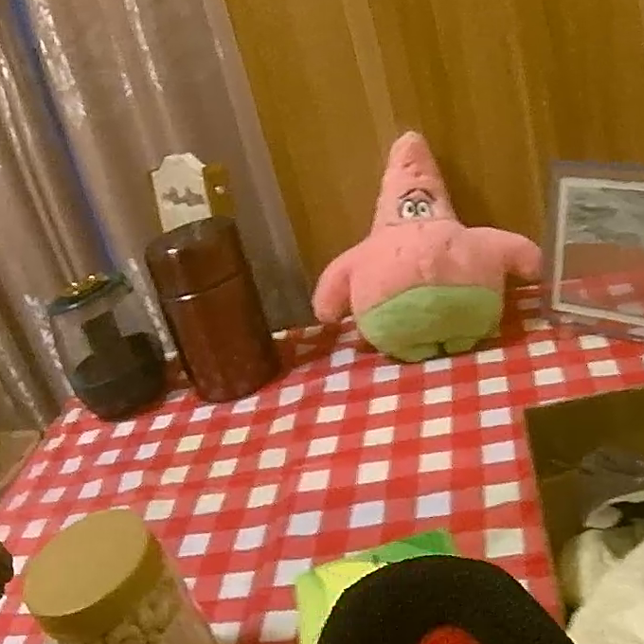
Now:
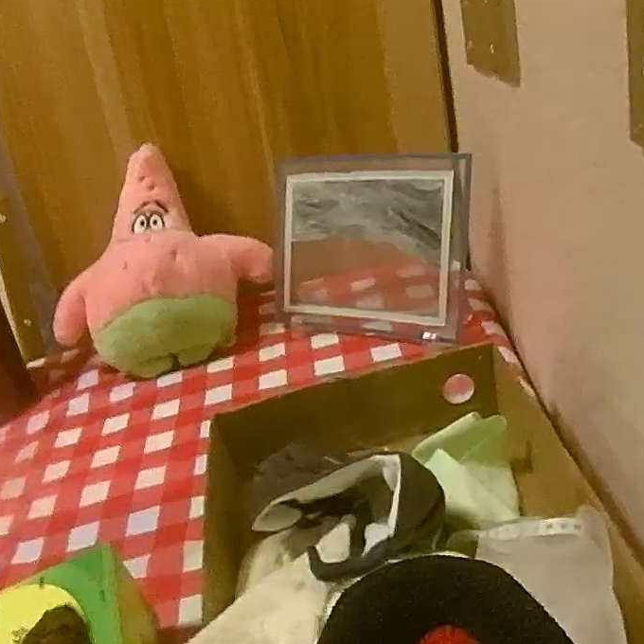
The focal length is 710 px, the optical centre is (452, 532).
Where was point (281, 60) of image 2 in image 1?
[547, 61]
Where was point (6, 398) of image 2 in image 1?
[252, 368]
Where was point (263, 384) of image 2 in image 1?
[540, 380]
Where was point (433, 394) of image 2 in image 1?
out of view
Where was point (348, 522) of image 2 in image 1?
out of view
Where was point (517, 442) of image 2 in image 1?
out of view
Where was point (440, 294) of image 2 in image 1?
out of view
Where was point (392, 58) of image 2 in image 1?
out of view
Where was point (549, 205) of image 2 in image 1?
out of view
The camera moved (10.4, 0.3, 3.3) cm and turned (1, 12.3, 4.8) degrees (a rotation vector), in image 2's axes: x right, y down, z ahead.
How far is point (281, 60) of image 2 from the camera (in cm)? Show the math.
In image 1: (547, 61)
Lens distortion: too large to triangulate
Depth by eye ~ 62.0 cm
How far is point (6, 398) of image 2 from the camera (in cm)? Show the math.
In image 1: (252, 368)
Lens distortion: too large to triangulate
Depth by eye ~ 67.5 cm
